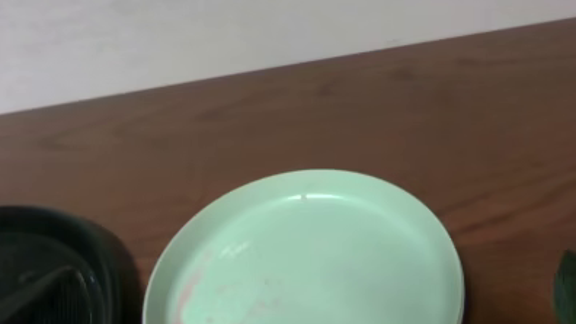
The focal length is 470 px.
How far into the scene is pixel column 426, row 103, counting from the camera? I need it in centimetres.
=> ~47.7 centimetres
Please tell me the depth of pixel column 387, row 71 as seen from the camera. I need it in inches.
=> ~21.7 inches
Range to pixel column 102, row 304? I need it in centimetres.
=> ~32.6 centimetres
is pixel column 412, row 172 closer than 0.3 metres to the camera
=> No
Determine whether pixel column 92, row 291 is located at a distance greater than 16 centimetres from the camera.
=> Yes
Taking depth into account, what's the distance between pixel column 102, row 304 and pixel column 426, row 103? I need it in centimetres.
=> ~34.3 centimetres
